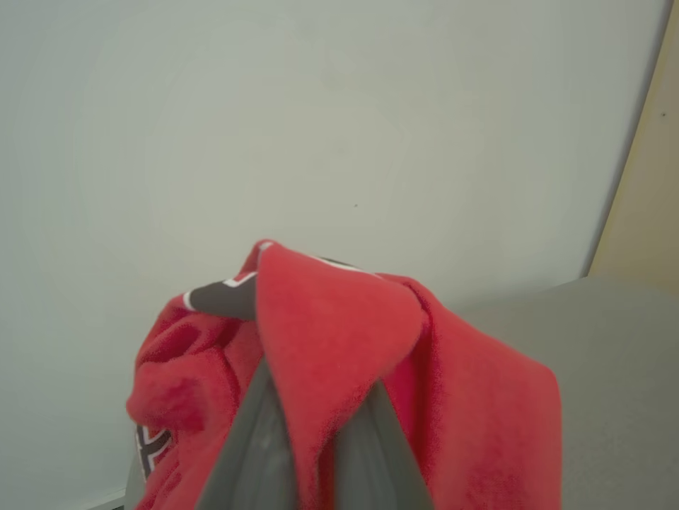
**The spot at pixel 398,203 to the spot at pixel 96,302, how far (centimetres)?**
My estimate is 50.2 cm.

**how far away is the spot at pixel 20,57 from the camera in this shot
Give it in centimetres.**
Its depth is about 35.1 cm.

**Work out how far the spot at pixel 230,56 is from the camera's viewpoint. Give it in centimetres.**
The depth is 44.1 cm.

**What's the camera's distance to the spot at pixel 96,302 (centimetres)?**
46.9 cm or so.

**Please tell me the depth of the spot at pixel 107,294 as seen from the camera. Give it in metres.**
0.472 m.

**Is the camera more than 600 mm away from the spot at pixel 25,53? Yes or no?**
No.

